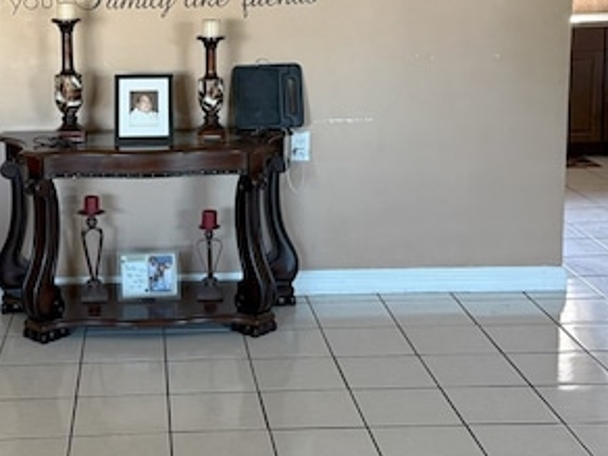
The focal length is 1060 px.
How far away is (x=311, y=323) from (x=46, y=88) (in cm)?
135

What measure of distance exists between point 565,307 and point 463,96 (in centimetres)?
90

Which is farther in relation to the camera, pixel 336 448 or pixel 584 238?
pixel 584 238

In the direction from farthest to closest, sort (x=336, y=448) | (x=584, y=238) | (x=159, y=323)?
(x=584, y=238) → (x=159, y=323) → (x=336, y=448)

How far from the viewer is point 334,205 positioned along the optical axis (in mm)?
4285

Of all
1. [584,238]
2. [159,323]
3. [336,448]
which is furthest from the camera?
[584,238]

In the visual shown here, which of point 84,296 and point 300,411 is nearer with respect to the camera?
point 300,411

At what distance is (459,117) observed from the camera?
14.0ft

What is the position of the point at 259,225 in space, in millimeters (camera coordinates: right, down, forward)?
(-166, -9, 3921)

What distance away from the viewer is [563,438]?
3194 mm

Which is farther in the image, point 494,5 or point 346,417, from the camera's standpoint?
point 494,5

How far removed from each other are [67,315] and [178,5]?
1243 mm

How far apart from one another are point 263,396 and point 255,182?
82cm

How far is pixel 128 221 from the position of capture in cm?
418

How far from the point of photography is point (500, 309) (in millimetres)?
4262

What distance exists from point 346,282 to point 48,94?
1.41 m

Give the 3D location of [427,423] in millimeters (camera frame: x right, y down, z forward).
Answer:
(358, 571, 3258)

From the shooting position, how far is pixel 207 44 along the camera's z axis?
386 centimetres

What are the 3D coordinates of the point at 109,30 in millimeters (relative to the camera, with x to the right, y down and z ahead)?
(-746, -759, 3980)

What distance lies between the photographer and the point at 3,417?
3.21m

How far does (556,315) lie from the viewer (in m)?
4.21

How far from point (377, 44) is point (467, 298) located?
108cm

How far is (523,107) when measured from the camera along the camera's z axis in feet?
14.1
